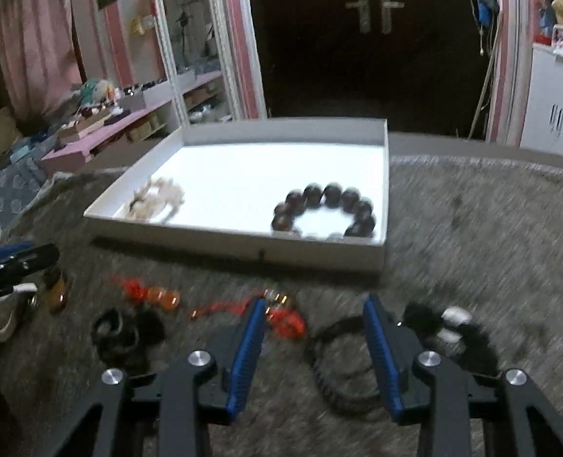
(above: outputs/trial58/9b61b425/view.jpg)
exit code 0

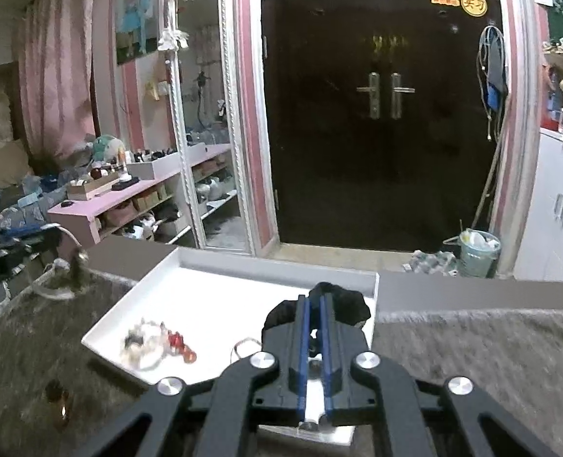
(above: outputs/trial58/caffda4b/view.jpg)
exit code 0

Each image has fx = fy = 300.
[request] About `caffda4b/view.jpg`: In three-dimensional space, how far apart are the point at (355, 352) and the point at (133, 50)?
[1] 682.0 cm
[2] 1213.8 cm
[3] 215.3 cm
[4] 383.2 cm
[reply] 3
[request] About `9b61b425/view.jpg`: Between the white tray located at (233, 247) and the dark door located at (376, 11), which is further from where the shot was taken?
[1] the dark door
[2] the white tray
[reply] 1
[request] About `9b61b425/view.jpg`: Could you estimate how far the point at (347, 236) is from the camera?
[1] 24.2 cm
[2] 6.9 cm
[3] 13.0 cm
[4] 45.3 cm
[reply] 1
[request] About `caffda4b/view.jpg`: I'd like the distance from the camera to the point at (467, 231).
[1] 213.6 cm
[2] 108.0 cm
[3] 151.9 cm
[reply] 3
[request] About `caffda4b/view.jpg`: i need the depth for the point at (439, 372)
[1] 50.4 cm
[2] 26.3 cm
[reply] 2
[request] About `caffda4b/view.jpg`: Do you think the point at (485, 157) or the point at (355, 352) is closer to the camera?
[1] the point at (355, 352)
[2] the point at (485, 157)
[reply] 1
